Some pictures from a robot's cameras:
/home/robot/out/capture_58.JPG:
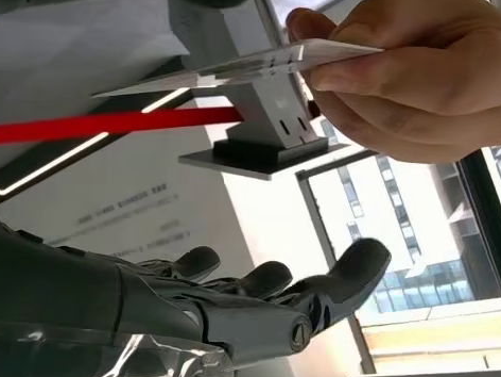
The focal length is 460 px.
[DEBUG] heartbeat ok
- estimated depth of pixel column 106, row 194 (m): 4.24
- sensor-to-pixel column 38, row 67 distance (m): 2.78
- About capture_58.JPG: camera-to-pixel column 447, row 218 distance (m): 3.93
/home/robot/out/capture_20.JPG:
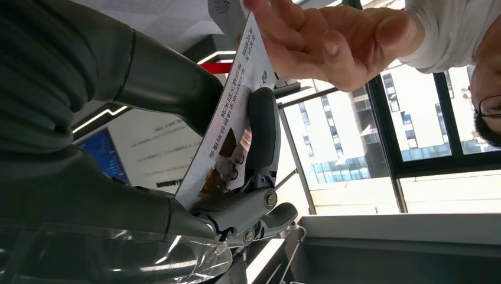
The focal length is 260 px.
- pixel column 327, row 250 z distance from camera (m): 3.89
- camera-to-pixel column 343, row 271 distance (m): 3.79
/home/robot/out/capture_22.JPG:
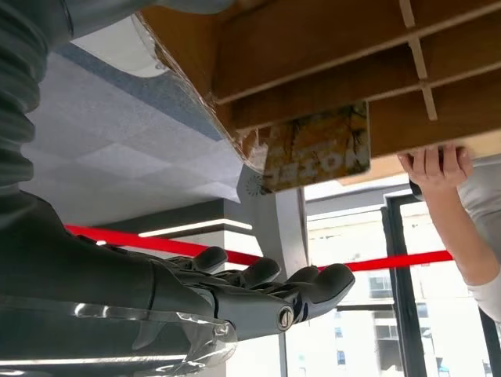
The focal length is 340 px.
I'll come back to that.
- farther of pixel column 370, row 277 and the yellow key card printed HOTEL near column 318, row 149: pixel column 370, row 277
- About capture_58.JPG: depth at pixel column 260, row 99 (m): 1.32
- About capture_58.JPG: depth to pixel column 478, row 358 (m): 3.98
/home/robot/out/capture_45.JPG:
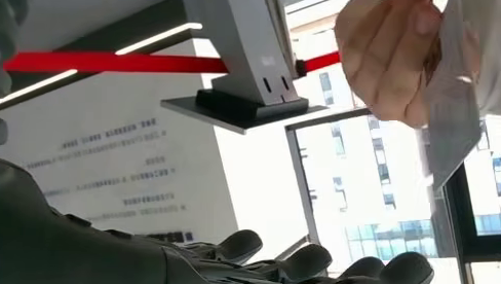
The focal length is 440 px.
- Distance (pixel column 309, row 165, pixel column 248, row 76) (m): 3.35
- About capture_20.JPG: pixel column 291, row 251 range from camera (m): 3.57
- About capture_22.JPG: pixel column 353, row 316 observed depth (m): 3.91
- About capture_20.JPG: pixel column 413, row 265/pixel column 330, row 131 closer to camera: pixel column 413, row 265
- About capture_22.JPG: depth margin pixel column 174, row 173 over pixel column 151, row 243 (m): 1.94
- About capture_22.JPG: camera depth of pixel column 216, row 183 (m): 3.23
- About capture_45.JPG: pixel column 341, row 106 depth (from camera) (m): 4.37
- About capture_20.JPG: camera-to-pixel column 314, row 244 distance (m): 4.00
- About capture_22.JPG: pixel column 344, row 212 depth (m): 3.99
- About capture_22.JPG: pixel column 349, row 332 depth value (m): 3.89
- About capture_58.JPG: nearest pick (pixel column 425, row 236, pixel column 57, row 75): pixel column 57, row 75
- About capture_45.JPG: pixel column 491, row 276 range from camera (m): 3.71
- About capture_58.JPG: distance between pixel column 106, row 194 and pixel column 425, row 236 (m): 2.91
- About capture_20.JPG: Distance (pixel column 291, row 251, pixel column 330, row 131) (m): 1.97
